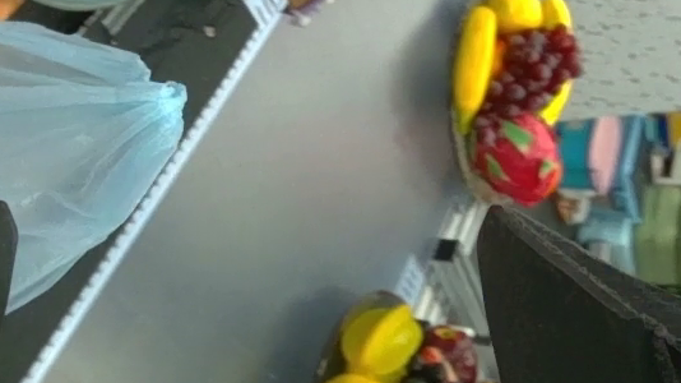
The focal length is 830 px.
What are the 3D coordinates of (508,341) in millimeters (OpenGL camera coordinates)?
(26, -23, -137)

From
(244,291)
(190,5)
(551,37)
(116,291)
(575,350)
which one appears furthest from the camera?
(551,37)

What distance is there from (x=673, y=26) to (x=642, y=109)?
1.189 ft

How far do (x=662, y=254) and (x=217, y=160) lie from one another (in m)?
4.319

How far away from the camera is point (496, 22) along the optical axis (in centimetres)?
98.1

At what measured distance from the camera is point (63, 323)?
497mm

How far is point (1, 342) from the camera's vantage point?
17.95 inches

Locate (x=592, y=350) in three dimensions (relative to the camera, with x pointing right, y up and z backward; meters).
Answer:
(0.030, -0.019, -0.106)

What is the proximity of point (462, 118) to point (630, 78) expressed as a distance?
7.073ft

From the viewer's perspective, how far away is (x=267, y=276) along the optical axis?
26.83 inches

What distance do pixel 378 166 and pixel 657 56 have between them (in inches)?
88.25

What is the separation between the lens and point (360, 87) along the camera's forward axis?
79.8cm

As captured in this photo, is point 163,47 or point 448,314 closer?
point 163,47

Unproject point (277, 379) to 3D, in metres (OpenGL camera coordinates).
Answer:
(-0.055, -0.155, -0.701)

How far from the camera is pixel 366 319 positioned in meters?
0.744

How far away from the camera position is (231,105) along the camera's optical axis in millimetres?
628

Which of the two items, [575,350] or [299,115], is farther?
[299,115]

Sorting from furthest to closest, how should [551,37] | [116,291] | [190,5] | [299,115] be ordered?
[551,37] → [299,115] → [190,5] → [116,291]

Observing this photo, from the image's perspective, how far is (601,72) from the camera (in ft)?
9.664

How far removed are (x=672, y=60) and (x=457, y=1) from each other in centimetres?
204.9

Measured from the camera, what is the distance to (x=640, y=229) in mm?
4552

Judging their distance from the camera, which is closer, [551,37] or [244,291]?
[244,291]

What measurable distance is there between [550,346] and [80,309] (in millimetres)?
436
